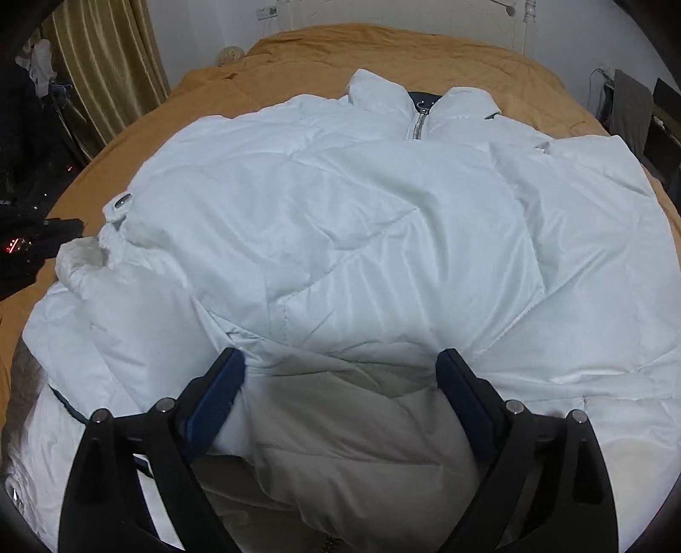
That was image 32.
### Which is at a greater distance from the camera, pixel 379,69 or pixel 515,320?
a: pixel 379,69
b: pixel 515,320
a

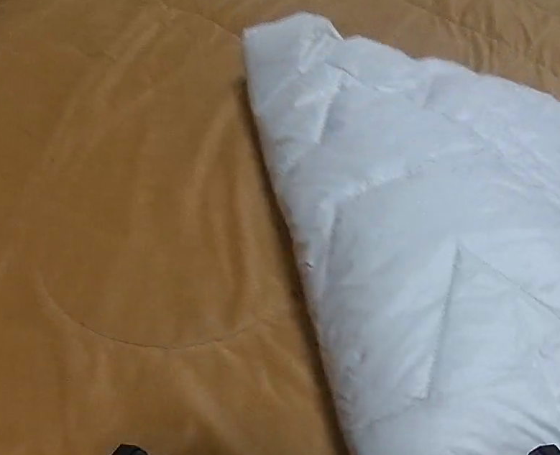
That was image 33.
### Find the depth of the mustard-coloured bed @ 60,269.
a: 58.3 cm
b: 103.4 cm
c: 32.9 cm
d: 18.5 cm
c

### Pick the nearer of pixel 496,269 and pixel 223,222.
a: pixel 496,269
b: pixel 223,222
a

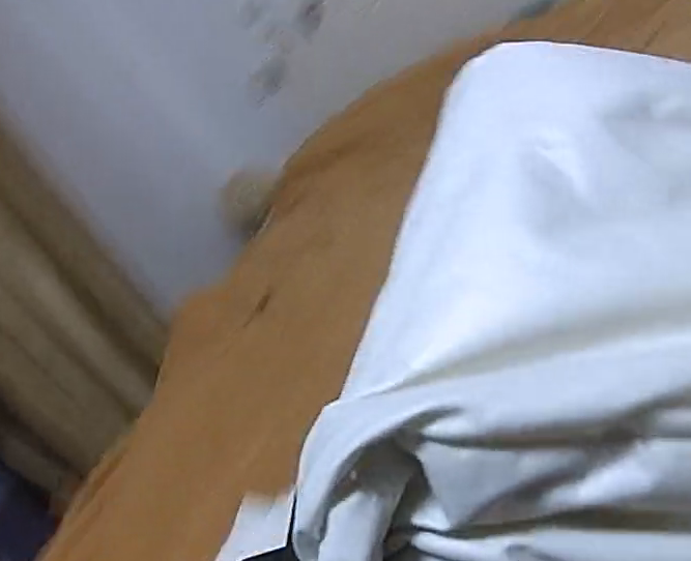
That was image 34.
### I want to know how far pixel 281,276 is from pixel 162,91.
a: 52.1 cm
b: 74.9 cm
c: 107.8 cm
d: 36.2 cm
c

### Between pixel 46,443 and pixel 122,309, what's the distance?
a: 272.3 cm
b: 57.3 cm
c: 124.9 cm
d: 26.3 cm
b

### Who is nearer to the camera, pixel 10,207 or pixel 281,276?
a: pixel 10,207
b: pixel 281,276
b

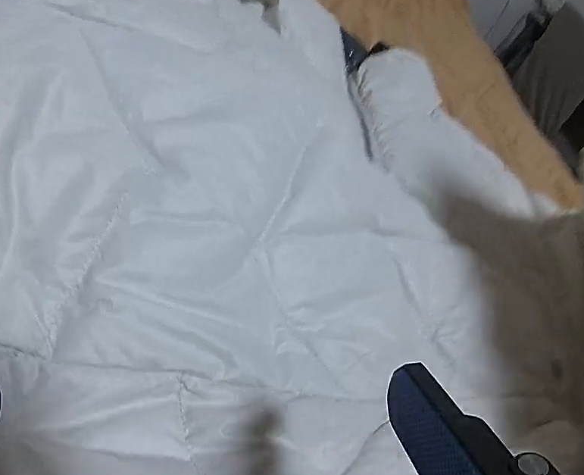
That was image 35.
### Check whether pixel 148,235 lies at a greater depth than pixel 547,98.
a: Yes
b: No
b

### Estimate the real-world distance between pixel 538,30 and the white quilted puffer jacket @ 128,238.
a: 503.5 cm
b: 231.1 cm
b

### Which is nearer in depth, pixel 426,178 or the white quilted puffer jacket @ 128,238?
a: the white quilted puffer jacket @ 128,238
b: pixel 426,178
a

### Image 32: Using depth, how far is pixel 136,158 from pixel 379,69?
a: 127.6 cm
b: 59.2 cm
b

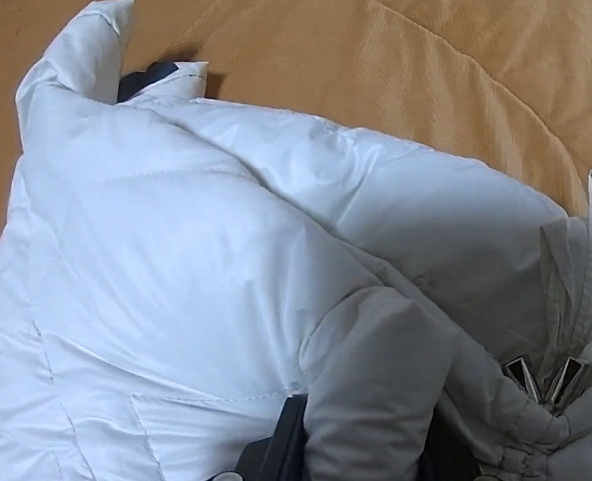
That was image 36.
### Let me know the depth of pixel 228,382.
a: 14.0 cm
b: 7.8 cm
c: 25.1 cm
a

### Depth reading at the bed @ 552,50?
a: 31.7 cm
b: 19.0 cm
b

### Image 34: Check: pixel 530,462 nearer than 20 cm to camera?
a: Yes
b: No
a

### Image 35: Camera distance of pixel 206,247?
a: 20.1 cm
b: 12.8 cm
a

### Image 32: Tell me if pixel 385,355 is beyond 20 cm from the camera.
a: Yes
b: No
b

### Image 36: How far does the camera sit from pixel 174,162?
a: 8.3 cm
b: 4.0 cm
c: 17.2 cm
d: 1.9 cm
c

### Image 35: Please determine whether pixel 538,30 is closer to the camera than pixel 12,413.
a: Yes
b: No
b

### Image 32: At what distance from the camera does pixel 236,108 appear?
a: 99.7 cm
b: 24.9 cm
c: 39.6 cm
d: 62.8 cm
c

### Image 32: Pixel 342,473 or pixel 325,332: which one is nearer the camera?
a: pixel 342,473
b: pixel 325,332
a

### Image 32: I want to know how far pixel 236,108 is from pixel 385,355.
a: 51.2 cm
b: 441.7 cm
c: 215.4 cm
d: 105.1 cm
a

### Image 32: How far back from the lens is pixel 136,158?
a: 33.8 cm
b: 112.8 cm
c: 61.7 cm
a

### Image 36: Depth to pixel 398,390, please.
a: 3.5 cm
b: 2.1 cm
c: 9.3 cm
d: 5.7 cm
c

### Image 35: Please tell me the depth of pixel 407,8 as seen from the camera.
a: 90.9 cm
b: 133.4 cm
a

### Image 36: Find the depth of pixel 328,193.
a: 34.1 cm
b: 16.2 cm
b

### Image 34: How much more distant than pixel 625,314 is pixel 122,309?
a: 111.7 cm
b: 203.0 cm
b

